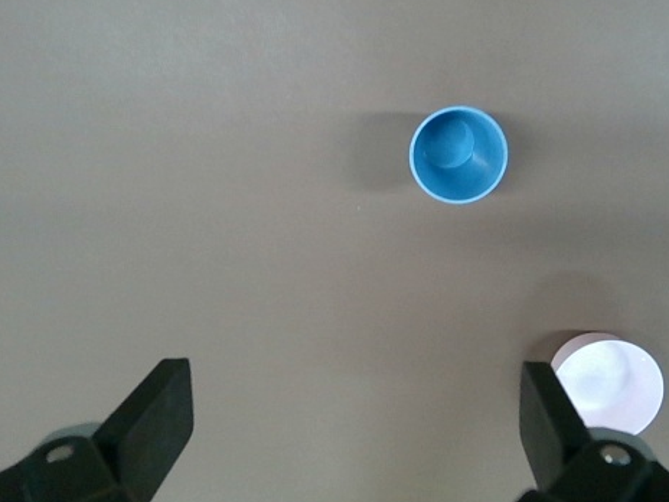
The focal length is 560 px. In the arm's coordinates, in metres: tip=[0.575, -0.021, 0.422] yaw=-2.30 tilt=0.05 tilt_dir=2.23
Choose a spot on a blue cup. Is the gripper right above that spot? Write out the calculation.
Blue cup: at (459, 149)
Spot straight below the gripper: (385, 186)
Offset right in the image: about 0.076 m
Offset up in the image: about 0.038 m
Image right, in the arm's axes = (cos(yaw), sin(yaw)) = (cos(-2.30), sin(-2.30)) = (-0.666, -0.746)
Image up, in the arm's axes = (-sin(yaw), cos(yaw)) = (0.746, -0.666)
Move = offset right * image right + offset up * image up = 0.076 * (-0.666, -0.746) + 0.038 * (0.746, -0.666) = (-0.022, -0.082) m
Target = tip + move = (0.575, -0.021) + (-0.022, -0.082) = (0.553, -0.103) m
Length of the move = sqrt((-0.022)^2 + (-0.082)^2) = 0.085 m
Lined up (within 0.02 m)? 0.085 >= 0.02, so no
